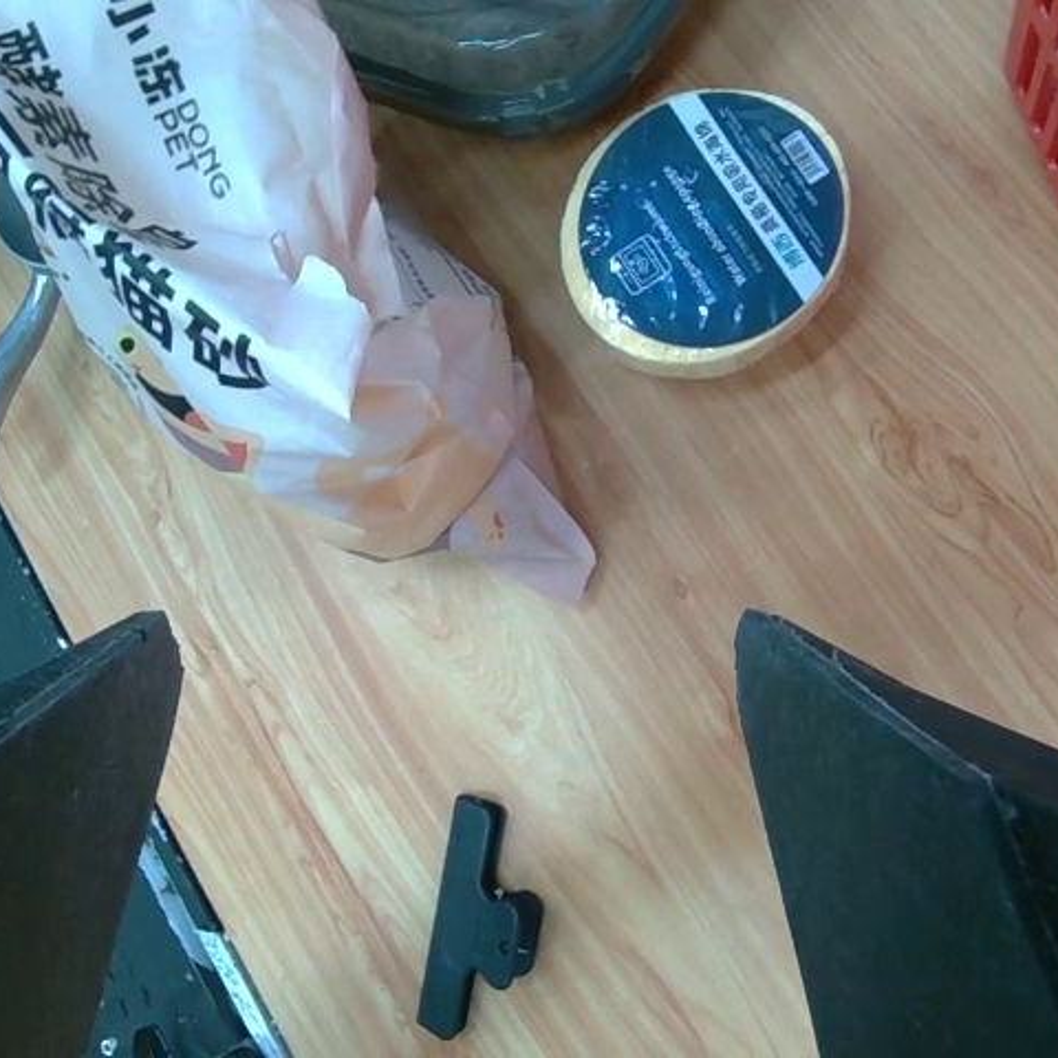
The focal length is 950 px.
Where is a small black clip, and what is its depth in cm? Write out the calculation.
Position in the image: (479, 913)
Opposite edges: (434, 913), (541, 931)
Size in the image = sqrt((541 - 434)^2 + (931 - 913)^2) = 109 px
Physical size: about 4.6 cm
Distance = focal length * physical size / size in the image = 950 * 4.6 / 109 = 40.1 cm
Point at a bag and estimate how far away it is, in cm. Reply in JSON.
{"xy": [195, 221], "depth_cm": 26.2}
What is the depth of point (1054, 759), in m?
0.09
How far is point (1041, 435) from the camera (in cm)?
34.7
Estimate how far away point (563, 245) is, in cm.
36.6
